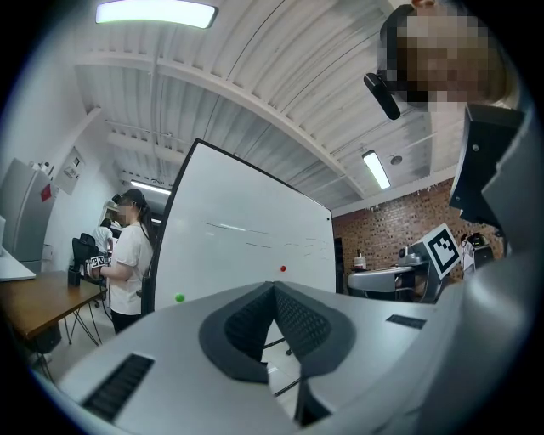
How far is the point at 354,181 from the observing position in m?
2.743

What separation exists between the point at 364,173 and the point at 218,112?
3.230 meters

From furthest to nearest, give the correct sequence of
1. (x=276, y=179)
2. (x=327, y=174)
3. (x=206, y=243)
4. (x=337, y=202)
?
(x=337, y=202) > (x=327, y=174) > (x=276, y=179) > (x=206, y=243)

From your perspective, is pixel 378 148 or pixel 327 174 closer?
pixel 378 148

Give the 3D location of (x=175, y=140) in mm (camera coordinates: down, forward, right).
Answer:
(-1428, 1884, -1855)

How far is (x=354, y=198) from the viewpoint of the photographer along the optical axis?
3.531 m

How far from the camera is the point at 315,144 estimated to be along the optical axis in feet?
6.210

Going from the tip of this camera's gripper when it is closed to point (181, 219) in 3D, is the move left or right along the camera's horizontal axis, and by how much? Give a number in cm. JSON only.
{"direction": "left", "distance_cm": 35.8}

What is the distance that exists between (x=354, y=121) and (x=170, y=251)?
2.533 meters

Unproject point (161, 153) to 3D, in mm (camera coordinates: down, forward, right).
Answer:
(-1239, 1918, -2226)

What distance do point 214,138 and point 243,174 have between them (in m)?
1.906

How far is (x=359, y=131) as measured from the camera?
1.666 meters

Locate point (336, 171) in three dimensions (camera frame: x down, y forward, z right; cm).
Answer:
(-89.2, 234.9, 126.2)

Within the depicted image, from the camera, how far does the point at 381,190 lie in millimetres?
2951

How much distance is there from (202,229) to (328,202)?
4301 mm

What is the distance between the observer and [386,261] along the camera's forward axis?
2.486m

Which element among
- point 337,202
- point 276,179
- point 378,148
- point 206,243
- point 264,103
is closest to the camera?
point 206,243

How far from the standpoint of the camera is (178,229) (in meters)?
0.416

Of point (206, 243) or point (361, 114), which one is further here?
point (361, 114)

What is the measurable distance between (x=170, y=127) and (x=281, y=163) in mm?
2233

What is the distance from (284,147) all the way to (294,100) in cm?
86.9

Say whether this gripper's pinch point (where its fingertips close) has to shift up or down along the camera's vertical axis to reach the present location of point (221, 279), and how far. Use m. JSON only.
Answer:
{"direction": "down", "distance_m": 0.209}

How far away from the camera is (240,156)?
7.892 ft

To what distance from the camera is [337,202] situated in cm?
389.6

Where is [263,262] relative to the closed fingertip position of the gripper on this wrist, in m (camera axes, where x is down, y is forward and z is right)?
(0.187, 0.516, -0.055)

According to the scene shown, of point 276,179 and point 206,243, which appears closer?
point 206,243

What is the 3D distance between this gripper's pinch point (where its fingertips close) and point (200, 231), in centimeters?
46.6
